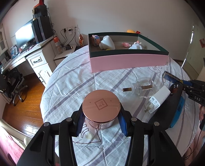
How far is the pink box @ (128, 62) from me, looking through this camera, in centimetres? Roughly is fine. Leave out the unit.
20
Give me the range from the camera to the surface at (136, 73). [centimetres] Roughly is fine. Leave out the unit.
20
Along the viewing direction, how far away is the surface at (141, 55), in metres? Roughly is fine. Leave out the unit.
0.19
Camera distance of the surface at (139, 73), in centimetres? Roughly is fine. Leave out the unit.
20
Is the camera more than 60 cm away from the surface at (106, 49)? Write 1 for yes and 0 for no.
0
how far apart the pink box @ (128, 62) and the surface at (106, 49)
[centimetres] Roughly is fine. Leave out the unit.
12
